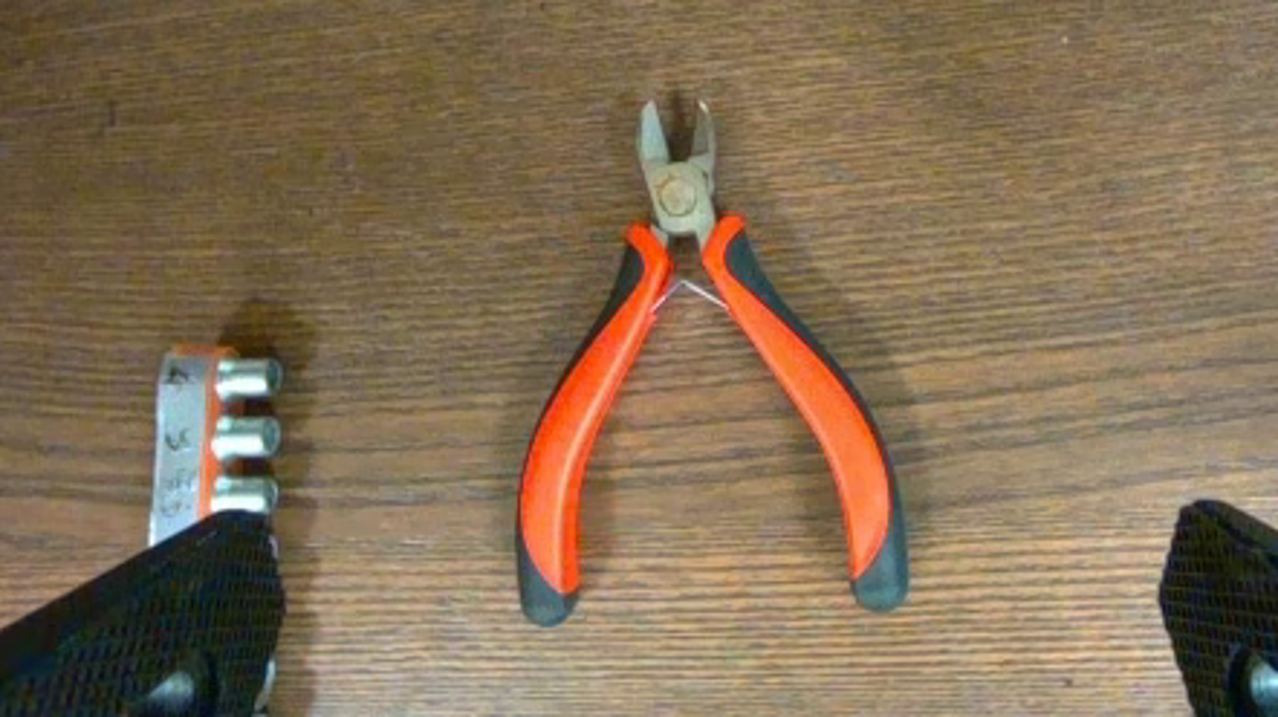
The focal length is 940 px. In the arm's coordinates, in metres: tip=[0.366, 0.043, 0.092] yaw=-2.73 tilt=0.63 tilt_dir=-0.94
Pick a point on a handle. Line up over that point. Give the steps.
Handle: at (825, 397)
Going straight down, the gripper lands at: (800, 468)
Gap right in the image ≈ 0.006 m
Gap up in the image ≈ 0.015 m
Image right, in the arm's axes = (cos(yaw), sin(yaw)) = (cos(-2.73), sin(-2.73)) = (-0.916, -0.400)
Image up, in the arm's axes = (-sin(yaw), cos(yaw)) = (0.400, -0.916)
Move = gap right · image right + gap up · image up = 0.006 · (-0.916, -0.400) + 0.015 · (0.400, -0.916) = (0.001, -0.016) m
Goal = tip + move = (0.366, 0.043) + (0.001, -0.016) = (0.367, 0.027) m
Length of the move = √(0.001² + (-0.016)²) = 0.016 m
Lined up already (within 0.02 m)? 0.016 < 0.02, so yes
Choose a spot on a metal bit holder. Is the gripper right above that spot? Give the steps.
Metal bit holder: at (221, 435)
Going straight down, the gripper lands at: (800, 468)
Gap right in the image ≈ -0.120 m
Gap up in the image ≈ 0.005 m
Image right, in the arm's axes = (cos(yaw), sin(yaw)) = (cos(-2.73), sin(-2.73)) = (-0.916, -0.400)
Image up, in the arm's axes = (-sin(yaw), cos(yaw)) = (0.400, -0.916)
Move = gap right · image right + gap up · image up = -0.120 · (-0.916, -0.400) + 0.005 · (0.400, -0.916) = (0.112, 0.043) m
Goal = tip + move = (0.366, 0.043) + (0.112, 0.043) = (0.478, 0.086) m
Length of the move = √(0.112² + 0.043²) = 0.120 m
Lined up (within 0.02 m)? 0.120 ≥ 0.02, so no
